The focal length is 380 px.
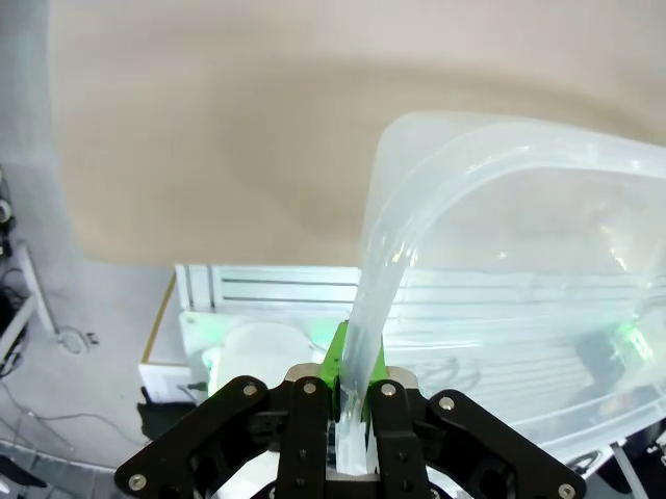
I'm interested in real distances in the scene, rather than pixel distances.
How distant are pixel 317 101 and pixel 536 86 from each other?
6.34 inches

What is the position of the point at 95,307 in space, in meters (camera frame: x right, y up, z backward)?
(-0.994, -0.218, -1.351)

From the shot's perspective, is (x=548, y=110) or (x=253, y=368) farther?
(x=253, y=368)

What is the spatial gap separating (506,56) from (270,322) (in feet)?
1.367

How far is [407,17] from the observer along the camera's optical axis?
0.202 metres

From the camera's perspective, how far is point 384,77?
22.3 cm

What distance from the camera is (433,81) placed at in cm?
22.6

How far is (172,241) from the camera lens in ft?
0.898

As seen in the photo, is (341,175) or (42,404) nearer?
(341,175)

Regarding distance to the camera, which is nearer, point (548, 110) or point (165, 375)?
point (548, 110)

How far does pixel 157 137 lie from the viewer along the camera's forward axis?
22.9 centimetres

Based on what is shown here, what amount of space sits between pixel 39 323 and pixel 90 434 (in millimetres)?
940

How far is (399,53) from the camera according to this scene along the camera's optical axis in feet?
0.705

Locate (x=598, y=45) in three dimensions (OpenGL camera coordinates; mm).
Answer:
(209, 166, -210)

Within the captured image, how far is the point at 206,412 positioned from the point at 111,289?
58.47 inches

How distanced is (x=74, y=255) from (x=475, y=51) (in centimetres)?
149.4

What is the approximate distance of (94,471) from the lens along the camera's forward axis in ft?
6.637

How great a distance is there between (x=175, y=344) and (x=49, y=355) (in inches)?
44.80

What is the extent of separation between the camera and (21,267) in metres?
1.215

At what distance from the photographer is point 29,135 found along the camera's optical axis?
3.149 ft

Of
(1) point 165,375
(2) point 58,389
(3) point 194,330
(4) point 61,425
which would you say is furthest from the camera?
(4) point 61,425

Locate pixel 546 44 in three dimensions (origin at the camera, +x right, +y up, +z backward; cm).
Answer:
(15.5, 15.3, -21.2)

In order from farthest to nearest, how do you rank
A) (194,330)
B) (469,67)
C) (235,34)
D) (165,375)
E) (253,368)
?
(165,375), (194,330), (253,368), (469,67), (235,34)
